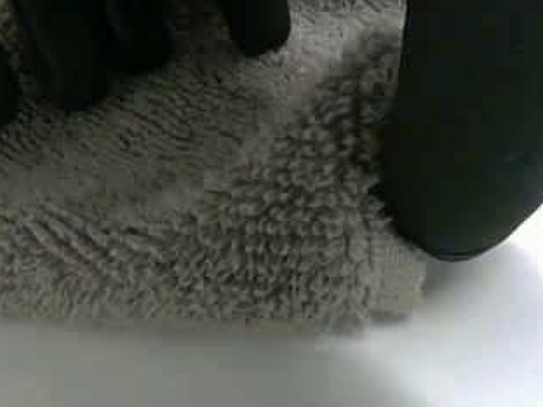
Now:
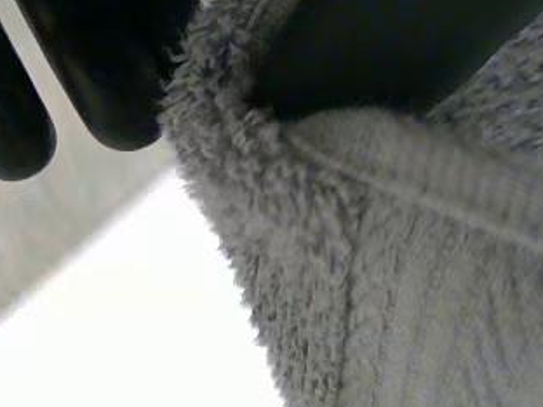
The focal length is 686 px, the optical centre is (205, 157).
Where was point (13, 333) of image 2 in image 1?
out of view
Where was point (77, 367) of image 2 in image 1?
out of view
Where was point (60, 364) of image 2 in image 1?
out of view
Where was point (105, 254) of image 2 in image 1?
out of view
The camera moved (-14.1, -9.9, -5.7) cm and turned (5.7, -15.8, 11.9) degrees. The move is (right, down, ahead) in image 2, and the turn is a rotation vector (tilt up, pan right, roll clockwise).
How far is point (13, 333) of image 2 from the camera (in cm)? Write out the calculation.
In image 1: out of view, so can't triangulate
Estimated depth ≈ 65.4 cm
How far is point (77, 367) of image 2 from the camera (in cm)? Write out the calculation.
In image 1: out of view, so can't triangulate
Estimated depth ≈ 55.4 cm
